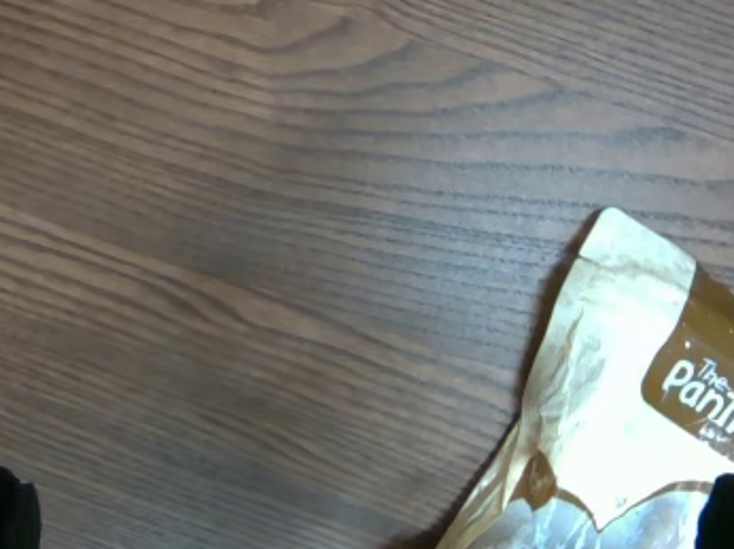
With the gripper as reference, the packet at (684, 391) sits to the right.
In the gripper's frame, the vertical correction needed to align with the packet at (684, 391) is 8.4 cm down.
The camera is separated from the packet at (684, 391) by 25.8 cm.
